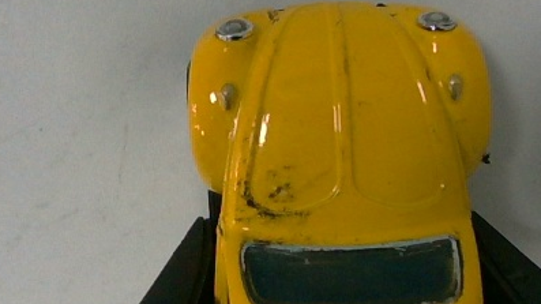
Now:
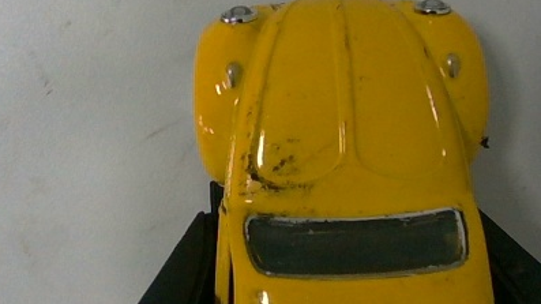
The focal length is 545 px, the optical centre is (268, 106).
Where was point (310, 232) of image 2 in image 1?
moved
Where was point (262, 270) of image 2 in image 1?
moved
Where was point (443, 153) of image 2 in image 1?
moved
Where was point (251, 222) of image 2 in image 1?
moved
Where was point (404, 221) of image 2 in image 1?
moved
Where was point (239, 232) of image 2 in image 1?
moved
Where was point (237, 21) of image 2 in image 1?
moved
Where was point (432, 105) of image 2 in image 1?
moved
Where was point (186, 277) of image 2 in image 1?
on the gripper
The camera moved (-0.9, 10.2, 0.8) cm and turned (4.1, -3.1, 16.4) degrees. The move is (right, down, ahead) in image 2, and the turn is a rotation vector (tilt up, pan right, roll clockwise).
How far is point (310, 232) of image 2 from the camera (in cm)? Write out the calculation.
Match in image 1: it moved, so can't triangulate
Depth by eye: about 7.5 cm
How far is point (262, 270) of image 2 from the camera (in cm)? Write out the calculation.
Match in image 1: it moved, so can't triangulate
Depth by eye: about 7.2 cm
